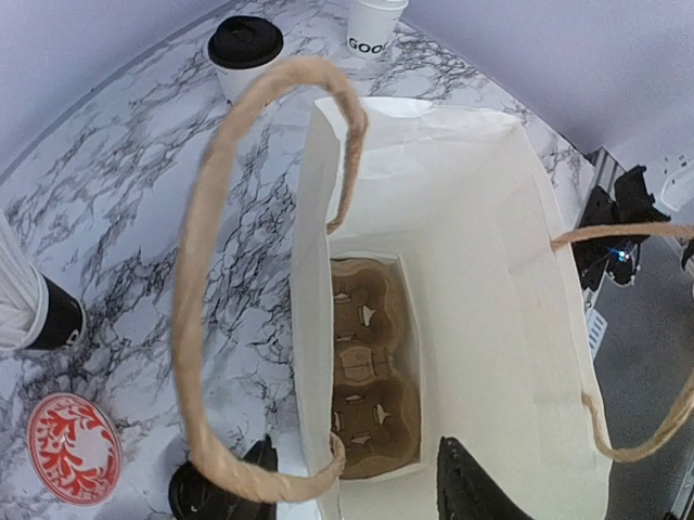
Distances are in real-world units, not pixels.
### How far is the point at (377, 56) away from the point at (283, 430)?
55.5cm.

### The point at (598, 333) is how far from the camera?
45.1cm.

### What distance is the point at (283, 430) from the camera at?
34.7cm.

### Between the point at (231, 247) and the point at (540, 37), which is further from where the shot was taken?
The point at (540, 37).

